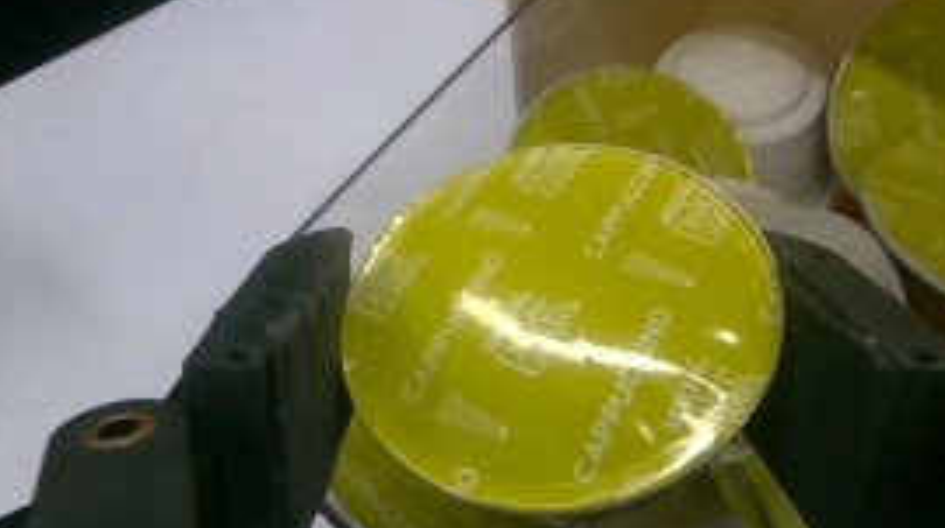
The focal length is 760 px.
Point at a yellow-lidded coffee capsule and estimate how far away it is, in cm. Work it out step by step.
Location: (561, 326)
Edge pixels: (344, 328), (778, 328)
Size in the image = 778 - 344 = 434 px
Real size ≈ 4.9 cm
Depth = focal length * real size / size in the image = 760 * 4.9 / 434 = 8.6 cm
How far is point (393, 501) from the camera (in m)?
0.109
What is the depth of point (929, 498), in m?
0.072
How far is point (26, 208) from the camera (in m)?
0.348
